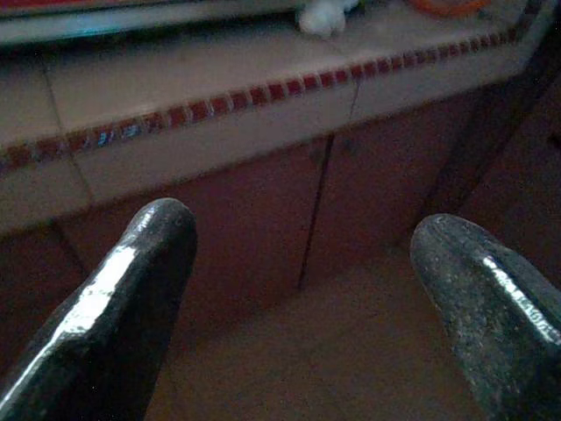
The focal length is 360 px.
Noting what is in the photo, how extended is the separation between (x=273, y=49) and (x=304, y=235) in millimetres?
382

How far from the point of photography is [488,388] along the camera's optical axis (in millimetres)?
68

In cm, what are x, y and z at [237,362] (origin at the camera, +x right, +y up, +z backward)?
(-10.6, -35.4, -83.1)

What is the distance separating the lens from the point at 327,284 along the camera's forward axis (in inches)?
37.55

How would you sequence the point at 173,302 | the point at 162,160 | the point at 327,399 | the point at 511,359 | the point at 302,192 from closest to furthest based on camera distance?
1. the point at 511,359
2. the point at 173,302
3. the point at 162,160
4. the point at 302,192
5. the point at 327,399

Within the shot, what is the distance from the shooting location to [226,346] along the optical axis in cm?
84.7

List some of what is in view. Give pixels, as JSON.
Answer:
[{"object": "brown cabinet doors", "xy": [262, 219]}]

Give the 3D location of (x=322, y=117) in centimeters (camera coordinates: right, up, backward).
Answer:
(4.3, 10.3, -38.9)

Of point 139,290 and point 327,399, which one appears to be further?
point 327,399

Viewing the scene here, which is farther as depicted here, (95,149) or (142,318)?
(95,149)

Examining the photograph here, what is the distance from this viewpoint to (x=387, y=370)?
0.839 m

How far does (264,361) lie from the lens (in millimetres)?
837

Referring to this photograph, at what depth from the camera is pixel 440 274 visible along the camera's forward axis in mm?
86

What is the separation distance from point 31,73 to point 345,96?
0.290m

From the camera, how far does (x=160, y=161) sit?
0.308 meters

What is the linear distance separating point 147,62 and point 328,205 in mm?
396

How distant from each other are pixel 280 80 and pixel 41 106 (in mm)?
196

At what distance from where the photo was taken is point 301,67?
352mm
